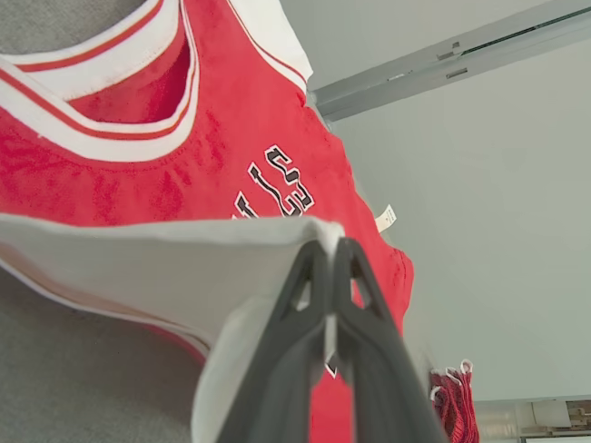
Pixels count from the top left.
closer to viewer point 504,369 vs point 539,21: point 539,21
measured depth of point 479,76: 72.4 cm
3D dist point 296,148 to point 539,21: 51.8 cm
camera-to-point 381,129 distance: 83.7 cm
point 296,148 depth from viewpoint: 37.1 cm
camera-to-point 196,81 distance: 26.8 cm
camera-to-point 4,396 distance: 16.2 cm
